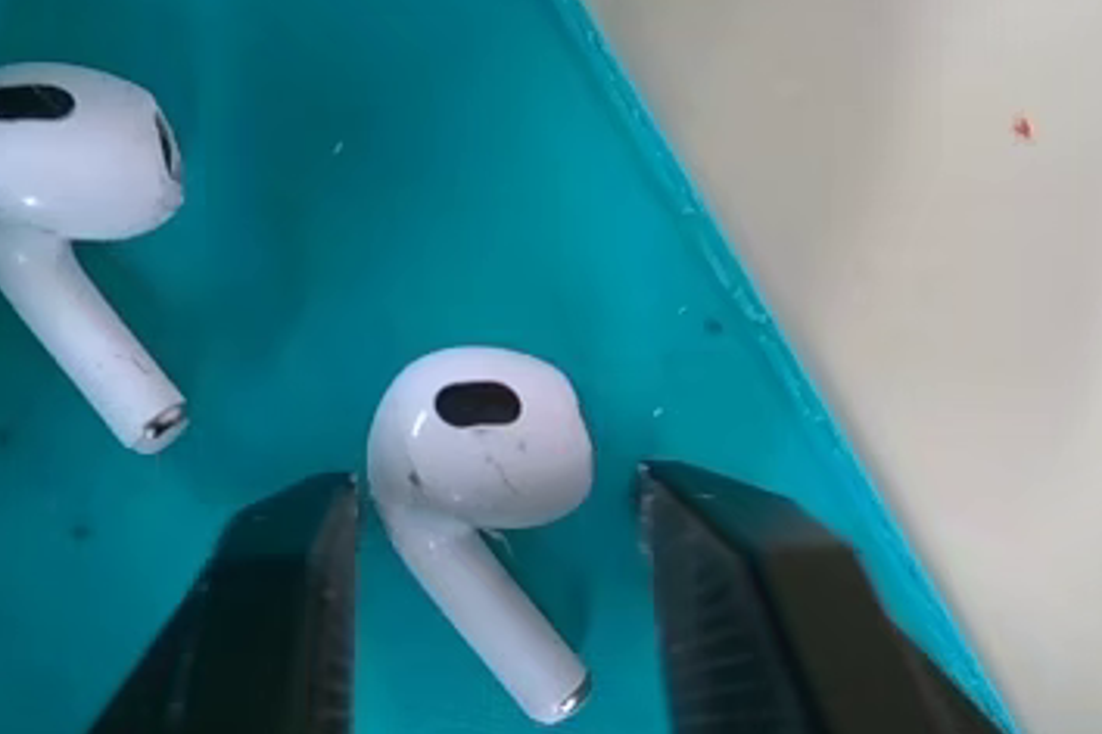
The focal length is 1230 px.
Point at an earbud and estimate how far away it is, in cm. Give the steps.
Location: (477, 461)
Endpoints: (480, 346), (480, 657)
Size in the image = 657 - 346 = 311 px
Actual size ≈ 2.7 cm
Depth = focal length × actual size / size in the image = 1230 × 2.7 / 311 = 10.7 cm
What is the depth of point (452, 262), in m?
0.114
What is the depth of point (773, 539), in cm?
7.8
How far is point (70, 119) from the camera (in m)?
0.096
